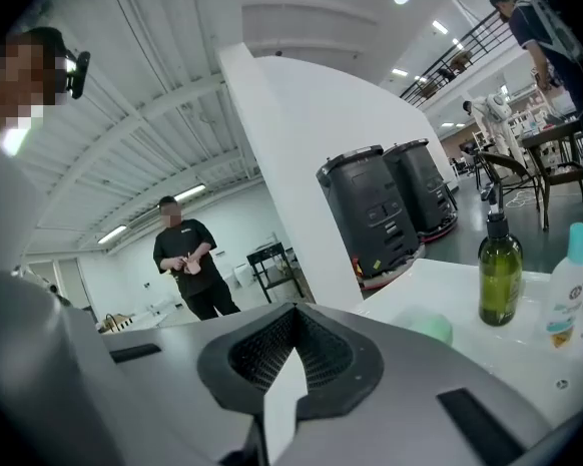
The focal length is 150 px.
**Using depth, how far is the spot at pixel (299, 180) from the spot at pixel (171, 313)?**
Approximately 4.99 metres.

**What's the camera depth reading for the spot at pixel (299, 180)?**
Approximately 0.76 metres.

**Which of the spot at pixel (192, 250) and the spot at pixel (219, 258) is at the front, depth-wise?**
The spot at pixel (192, 250).

